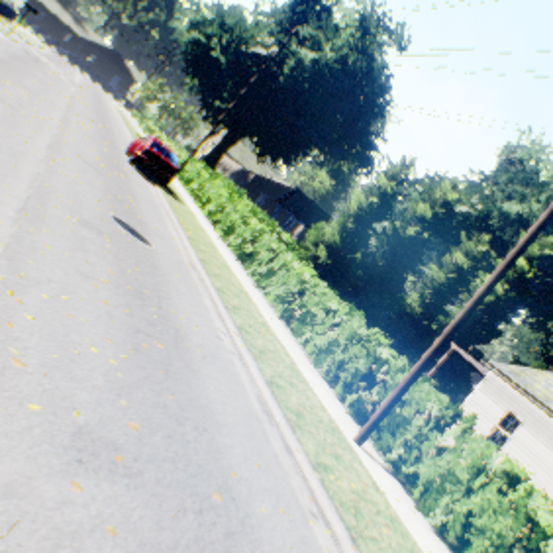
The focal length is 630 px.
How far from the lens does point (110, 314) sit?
8894 mm

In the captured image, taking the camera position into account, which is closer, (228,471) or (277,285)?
(228,471)

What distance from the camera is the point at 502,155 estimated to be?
64.4 metres

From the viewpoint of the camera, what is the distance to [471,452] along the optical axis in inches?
412

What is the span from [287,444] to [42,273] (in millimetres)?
3979

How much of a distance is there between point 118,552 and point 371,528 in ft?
14.8

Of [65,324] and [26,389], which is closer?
[26,389]

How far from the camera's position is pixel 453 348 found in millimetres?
26990

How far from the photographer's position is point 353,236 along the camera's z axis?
4657 centimetres

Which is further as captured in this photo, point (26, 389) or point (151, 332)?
point (151, 332)

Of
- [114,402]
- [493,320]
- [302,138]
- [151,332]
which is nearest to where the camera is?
[114,402]

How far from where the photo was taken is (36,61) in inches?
1778

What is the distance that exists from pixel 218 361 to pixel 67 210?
14.4 ft

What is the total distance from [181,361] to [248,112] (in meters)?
53.7

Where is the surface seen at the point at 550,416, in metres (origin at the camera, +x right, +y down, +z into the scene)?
(9.59, 4.91, 20.45)

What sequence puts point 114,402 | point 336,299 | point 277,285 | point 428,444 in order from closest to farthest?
point 114,402
point 428,444
point 336,299
point 277,285

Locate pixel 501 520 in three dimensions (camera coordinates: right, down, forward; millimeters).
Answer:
(3506, 3806, 9148)

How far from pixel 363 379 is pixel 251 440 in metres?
7.93

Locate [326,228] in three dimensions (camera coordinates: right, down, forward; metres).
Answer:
(4.13, -3.59, 48.12)

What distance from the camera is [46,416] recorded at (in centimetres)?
542

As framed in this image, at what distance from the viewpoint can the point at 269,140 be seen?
60.0m

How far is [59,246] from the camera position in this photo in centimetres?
1015

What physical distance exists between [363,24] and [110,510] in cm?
5534
